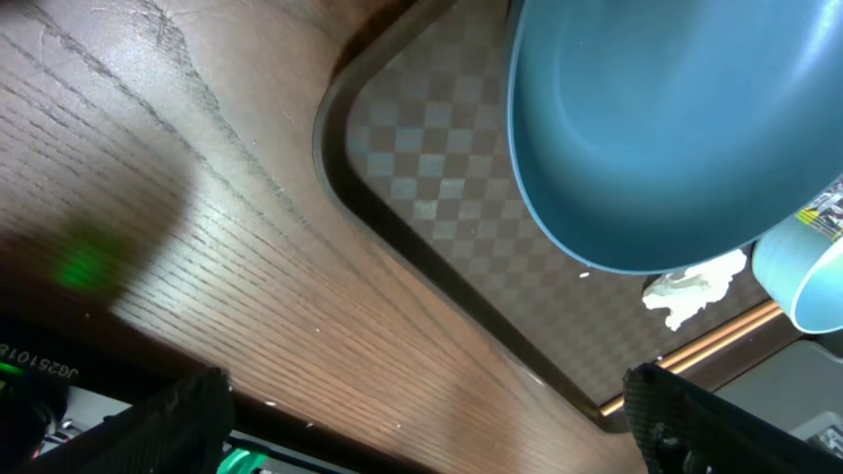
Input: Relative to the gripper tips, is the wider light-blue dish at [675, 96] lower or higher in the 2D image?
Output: Higher
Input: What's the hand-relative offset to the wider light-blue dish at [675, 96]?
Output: 129 mm to the right, 42 mm up, 157 mm forward
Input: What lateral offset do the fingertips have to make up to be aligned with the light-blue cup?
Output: 222 mm to the right
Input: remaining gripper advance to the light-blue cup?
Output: Roughly 150 mm
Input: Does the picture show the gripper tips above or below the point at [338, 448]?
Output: Above
